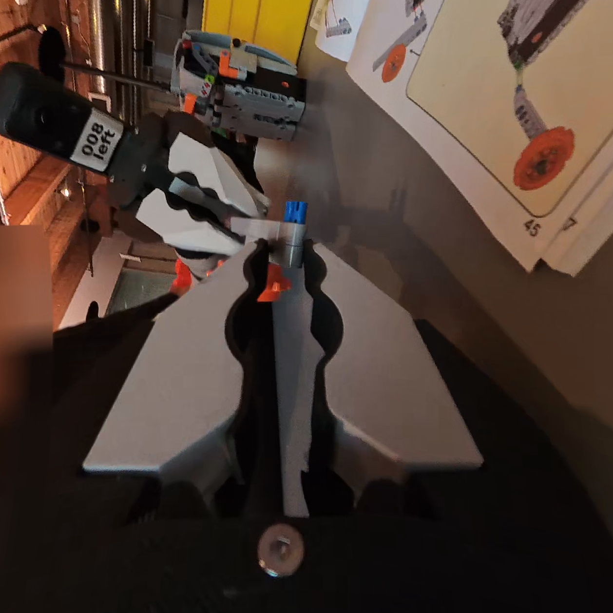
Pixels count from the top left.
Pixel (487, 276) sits 10 cm from the camera.
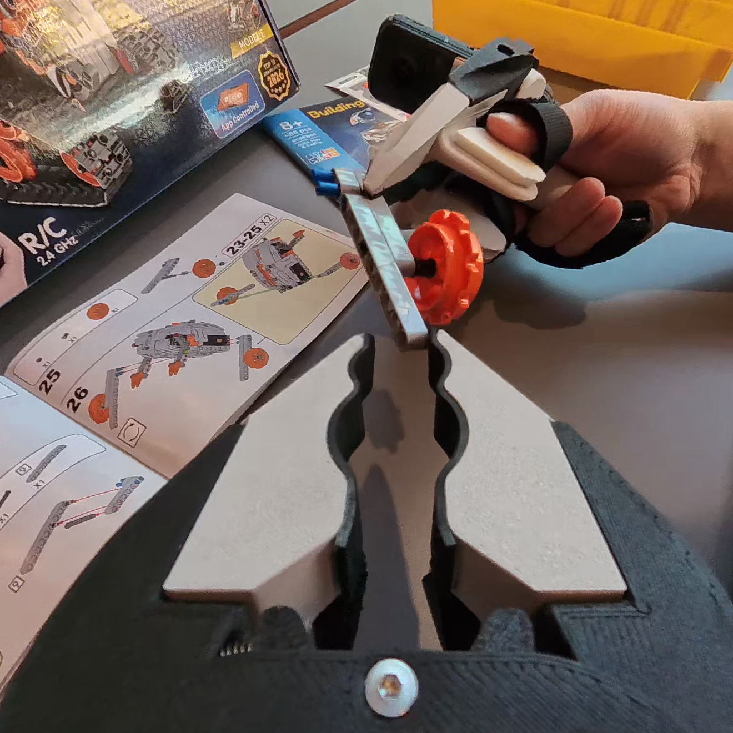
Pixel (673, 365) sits 24 cm from the camera.
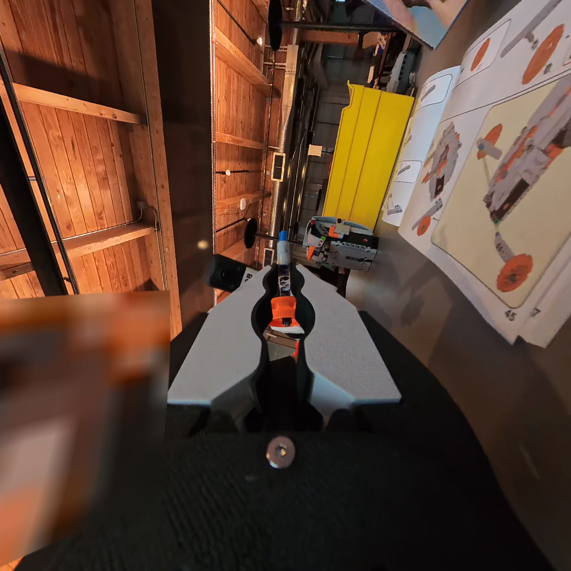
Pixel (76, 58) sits 222 cm from the camera.
